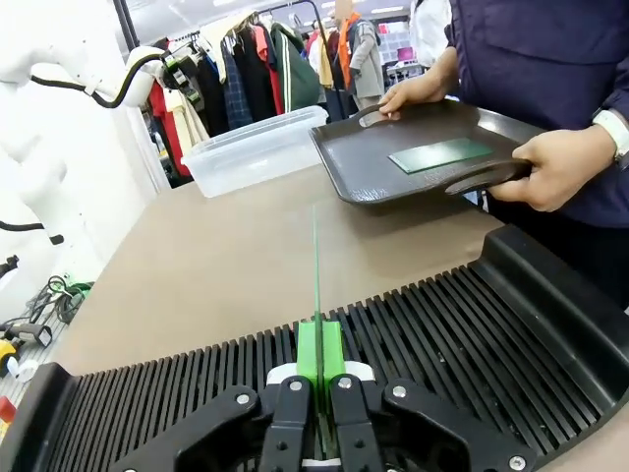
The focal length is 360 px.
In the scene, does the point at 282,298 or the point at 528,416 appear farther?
the point at 282,298

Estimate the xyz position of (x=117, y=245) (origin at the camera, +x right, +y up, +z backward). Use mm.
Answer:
(-1149, -5, -1834)

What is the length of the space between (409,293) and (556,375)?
0.144 meters

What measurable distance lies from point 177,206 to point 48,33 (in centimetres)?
60.4

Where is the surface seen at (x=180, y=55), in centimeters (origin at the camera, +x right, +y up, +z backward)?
(-33.2, 46.2, -73.8)

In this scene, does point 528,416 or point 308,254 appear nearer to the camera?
point 528,416

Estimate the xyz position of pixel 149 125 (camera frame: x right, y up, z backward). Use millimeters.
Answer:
(-1180, 847, -2235)

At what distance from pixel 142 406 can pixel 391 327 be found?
0.211m

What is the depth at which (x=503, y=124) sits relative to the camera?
0.436 m

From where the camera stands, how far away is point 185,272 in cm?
46.7

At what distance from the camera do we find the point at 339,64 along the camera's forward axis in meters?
3.210

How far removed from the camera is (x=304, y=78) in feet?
5.641

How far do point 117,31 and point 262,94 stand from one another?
4.326ft

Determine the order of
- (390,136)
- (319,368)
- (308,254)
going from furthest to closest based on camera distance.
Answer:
(390,136), (308,254), (319,368)

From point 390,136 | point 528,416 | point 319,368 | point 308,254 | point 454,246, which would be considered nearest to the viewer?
point 319,368

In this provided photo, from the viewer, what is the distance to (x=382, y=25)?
740.6cm

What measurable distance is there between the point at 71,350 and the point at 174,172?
6.681 feet

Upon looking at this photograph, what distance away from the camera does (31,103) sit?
139.7 cm

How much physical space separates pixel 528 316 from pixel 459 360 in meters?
0.067

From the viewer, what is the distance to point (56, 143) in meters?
1.530

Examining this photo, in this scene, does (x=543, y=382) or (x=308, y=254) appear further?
(x=308, y=254)

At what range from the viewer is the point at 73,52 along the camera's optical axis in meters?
0.667

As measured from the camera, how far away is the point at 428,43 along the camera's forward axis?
196.6 centimetres
